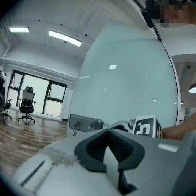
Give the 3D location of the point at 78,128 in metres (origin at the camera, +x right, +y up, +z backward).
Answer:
(-0.091, -0.143, -0.249)

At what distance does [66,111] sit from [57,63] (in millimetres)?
2273

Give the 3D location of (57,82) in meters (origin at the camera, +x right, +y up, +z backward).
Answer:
(-1.965, 0.737, -2.485)

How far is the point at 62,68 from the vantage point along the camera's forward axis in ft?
7.57

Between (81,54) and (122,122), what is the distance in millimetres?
3147

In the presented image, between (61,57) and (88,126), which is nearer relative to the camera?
(88,126)

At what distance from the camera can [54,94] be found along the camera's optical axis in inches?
98.37

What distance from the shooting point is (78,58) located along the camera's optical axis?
102.81 inches

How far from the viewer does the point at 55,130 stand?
153.5 centimetres

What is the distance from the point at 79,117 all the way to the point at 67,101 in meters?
2.70

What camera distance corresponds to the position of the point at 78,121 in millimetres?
257

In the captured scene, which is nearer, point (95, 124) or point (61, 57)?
point (95, 124)

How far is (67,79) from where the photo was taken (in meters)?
2.49

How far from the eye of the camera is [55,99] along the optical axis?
250.3 cm

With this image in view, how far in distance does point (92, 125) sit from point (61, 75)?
2751mm

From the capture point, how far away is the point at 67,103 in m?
2.61

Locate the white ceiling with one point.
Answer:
(43,17)
